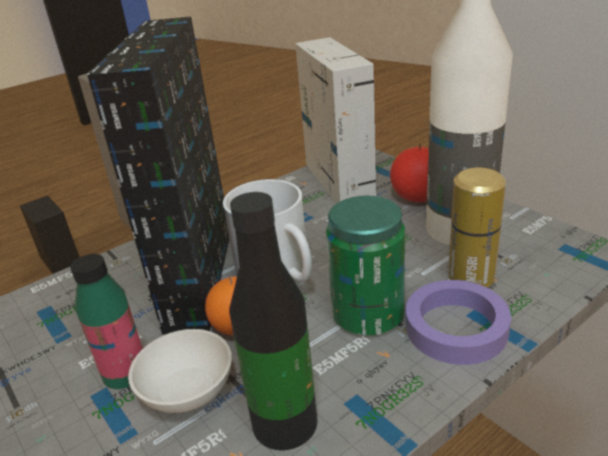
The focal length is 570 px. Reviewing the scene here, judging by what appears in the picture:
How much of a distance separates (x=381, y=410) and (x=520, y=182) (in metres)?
0.75

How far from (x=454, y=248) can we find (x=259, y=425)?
11.59 inches

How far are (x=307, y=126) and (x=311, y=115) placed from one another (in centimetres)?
3.8

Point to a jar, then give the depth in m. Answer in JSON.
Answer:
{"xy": [366, 264], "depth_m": 0.552}

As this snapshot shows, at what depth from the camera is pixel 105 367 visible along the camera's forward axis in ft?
1.83

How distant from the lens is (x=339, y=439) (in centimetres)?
50.1

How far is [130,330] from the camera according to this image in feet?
1.82

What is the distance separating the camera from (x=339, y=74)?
28.92 inches

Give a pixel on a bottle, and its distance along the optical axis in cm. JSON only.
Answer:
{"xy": [105, 320], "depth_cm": 52.8}

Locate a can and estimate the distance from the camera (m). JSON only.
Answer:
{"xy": [476, 225], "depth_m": 0.606}

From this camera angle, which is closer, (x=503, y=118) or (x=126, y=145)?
(x=126, y=145)

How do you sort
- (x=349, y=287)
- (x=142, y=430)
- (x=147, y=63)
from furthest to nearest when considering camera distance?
(x=349, y=287), (x=142, y=430), (x=147, y=63)

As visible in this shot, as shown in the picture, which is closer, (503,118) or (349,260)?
(349,260)

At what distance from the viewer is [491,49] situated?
60.9 cm

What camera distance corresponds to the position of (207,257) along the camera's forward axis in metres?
0.65

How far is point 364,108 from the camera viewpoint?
76.9 cm

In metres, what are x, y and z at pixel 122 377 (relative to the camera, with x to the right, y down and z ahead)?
(-0.180, 0.148, 0.566)

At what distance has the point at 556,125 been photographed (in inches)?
40.29

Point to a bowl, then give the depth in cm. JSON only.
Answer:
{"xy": [180, 370], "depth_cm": 58.2}

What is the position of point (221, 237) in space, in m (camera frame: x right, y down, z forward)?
(-0.106, 0.013, 0.739)

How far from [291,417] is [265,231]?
0.571ft
